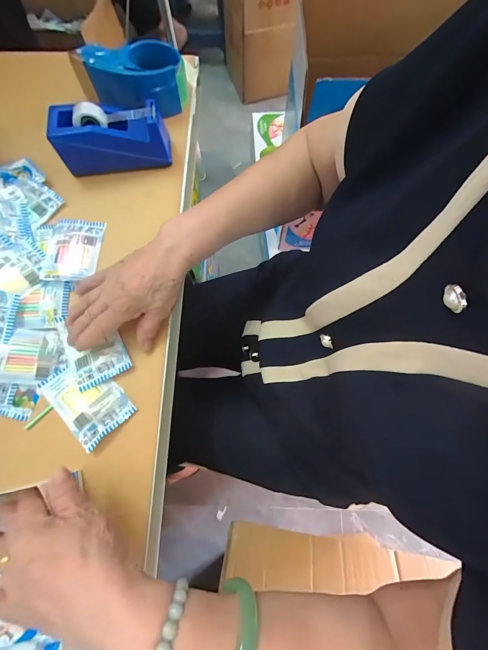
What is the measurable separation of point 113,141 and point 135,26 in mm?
1420

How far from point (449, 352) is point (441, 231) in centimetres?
7.5

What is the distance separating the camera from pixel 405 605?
8.57 inches

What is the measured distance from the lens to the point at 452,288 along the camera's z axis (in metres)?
0.168

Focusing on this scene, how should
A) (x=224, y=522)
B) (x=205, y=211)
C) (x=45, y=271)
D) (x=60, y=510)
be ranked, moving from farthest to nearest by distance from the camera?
(x=224, y=522) → (x=45, y=271) → (x=205, y=211) → (x=60, y=510)

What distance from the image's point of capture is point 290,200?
0.362 m

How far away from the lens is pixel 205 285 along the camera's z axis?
55.0 centimetres

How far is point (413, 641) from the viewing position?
19.8 centimetres

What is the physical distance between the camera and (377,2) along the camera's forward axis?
498 millimetres

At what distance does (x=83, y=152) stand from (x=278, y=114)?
0.861 m

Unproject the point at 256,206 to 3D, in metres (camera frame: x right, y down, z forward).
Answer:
(0.016, -0.143, 0.355)

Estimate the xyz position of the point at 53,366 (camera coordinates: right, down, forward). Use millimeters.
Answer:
(-230, 50, 354)

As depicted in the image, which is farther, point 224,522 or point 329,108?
point 224,522

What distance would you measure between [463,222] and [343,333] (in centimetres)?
11.7

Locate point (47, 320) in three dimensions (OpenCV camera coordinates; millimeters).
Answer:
(-247, -5, 368)

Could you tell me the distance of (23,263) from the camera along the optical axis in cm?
38.0

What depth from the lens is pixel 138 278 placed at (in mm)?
326

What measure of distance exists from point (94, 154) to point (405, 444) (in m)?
0.502

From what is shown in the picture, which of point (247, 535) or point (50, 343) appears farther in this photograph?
point (247, 535)

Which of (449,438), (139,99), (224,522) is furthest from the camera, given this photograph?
(224,522)

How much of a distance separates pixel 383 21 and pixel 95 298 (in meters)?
0.684

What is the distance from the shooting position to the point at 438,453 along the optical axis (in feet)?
0.619
